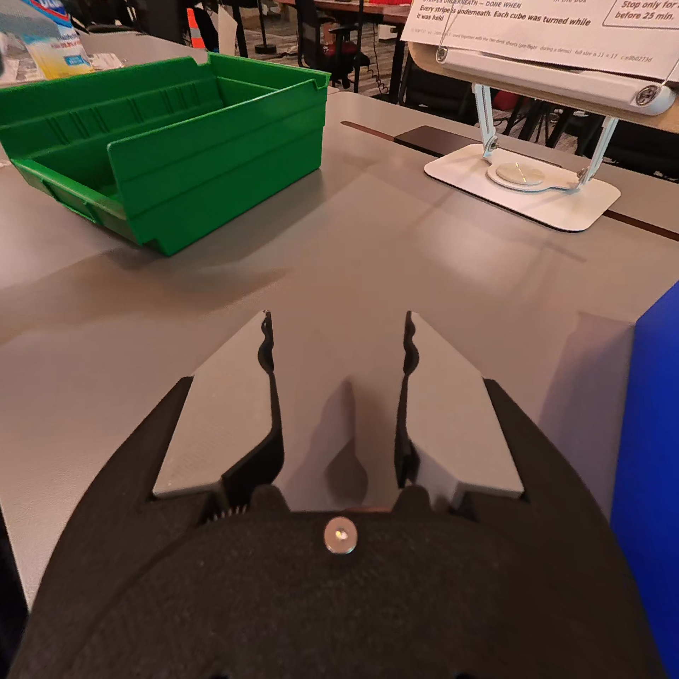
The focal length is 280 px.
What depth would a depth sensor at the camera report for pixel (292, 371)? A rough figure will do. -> ~21cm
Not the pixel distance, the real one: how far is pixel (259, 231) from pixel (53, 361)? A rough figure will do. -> ~21cm
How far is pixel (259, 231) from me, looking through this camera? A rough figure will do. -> ~32cm
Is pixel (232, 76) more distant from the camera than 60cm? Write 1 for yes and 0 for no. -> 0
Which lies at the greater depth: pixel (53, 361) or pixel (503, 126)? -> pixel (503, 126)
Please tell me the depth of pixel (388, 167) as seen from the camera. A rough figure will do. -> ~42cm
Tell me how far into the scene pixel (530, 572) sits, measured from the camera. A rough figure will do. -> ~5cm
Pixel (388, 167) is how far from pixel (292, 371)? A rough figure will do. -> ~37cm
